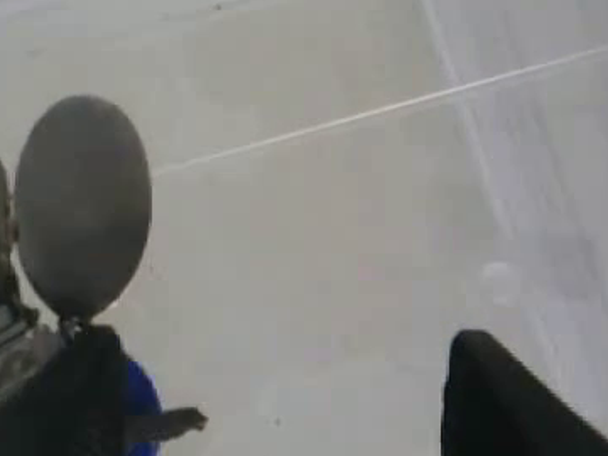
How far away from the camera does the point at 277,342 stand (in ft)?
0.953

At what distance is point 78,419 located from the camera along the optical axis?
9.5 centimetres

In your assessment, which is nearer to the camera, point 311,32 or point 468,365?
point 468,365

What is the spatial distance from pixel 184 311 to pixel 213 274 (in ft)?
0.051

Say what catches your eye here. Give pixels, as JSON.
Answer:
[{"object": "keys", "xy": [43, 244]}]

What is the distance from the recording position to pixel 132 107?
0.274 metres

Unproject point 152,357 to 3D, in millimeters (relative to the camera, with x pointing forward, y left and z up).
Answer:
(283, 51, -43)

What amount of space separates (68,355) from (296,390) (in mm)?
194

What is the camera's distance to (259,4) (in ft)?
0.915

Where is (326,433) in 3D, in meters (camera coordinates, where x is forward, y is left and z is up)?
(0.297, -0.008, -0.071)

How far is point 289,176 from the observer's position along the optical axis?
28.6cm

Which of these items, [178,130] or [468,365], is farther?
[178,130]

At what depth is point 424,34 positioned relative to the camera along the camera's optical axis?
29.0 cm

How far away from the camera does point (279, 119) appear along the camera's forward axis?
11.17 inches

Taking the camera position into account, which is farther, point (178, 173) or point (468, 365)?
point (178, 173)

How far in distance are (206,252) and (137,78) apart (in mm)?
63

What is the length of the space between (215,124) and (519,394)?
19.7cm

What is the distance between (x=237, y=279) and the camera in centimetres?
28.6
